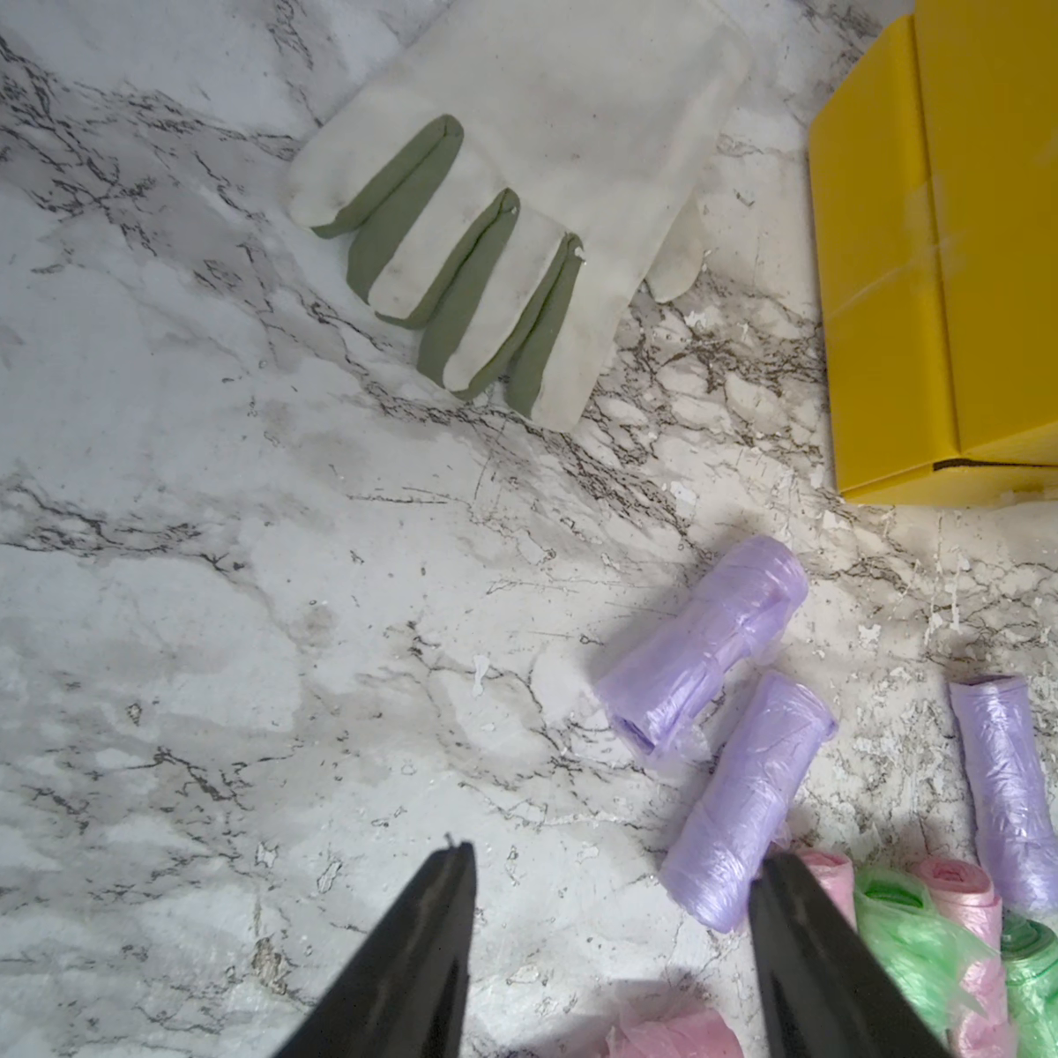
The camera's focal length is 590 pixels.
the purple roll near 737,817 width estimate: 33mm
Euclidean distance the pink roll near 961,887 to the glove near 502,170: 373mm
